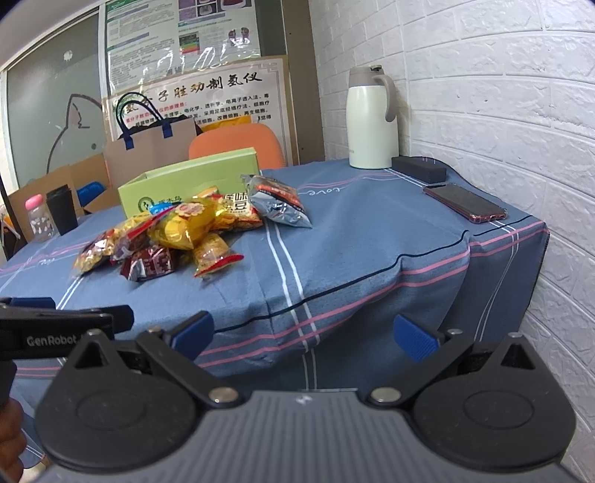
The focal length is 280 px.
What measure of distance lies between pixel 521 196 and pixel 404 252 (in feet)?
0.88

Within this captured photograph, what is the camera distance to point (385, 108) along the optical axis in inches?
22.73

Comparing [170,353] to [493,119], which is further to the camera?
[493,119]

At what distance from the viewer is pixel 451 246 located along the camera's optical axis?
29.1cm

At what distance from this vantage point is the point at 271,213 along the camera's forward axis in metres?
0.36

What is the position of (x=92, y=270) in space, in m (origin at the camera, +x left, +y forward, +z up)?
(0.333, 0.333, -0.033)

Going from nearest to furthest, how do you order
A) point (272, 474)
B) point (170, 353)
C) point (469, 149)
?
point (272, 474)
point (170, 353)
point (469, 149)

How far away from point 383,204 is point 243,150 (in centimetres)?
36.5

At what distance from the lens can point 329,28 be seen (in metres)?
0.87

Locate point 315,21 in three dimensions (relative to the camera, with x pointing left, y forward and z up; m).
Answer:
(-0.041, 0.977, 1.075)

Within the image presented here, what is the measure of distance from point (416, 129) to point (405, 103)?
3.07 inches

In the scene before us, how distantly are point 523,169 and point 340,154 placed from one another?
896 mm

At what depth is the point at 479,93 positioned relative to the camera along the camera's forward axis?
366 mm

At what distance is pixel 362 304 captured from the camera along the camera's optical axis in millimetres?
258

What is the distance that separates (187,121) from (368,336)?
1097 mm

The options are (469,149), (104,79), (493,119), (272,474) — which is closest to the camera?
(272,474)

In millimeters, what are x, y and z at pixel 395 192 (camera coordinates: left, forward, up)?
(-157, 469, 101)

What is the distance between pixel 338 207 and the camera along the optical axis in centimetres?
42.5

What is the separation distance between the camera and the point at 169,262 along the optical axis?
0.991ft

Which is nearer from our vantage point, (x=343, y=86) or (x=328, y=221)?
(x=328, y=221)

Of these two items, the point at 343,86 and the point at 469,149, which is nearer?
the point at 469,149

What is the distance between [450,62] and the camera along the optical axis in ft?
1.32

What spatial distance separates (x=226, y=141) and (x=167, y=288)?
2.731 feet
